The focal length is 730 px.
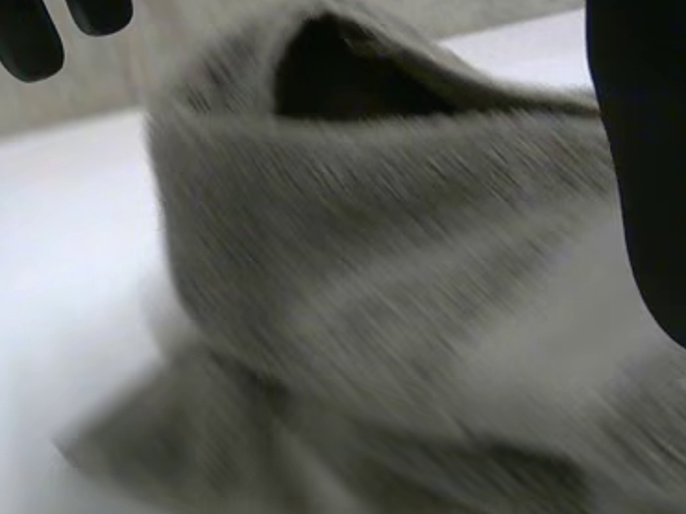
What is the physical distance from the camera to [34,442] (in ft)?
0.825

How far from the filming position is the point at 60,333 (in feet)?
1.025

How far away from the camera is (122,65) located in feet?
2.191

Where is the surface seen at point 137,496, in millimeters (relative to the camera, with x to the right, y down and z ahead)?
(-64, 75, 226)

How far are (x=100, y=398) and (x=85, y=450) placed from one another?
0.091ft

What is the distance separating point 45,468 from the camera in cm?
24.0

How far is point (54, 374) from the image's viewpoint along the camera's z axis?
0.937 feet

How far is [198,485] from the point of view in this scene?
22.8 cm

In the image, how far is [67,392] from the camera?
0.274 metres

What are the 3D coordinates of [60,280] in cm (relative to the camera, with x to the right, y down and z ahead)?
(-14.1, 1.2, 35.8)

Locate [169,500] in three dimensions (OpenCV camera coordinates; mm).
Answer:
(-54, 75, 224)

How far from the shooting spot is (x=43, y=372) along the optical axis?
288 millimetres

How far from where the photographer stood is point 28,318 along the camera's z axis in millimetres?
327
